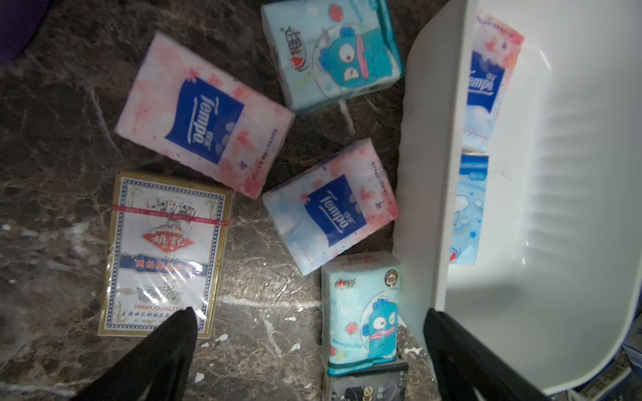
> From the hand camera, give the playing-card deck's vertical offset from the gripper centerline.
up 3 mm
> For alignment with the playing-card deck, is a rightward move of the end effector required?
no
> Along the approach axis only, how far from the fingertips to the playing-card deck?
about 37 mm
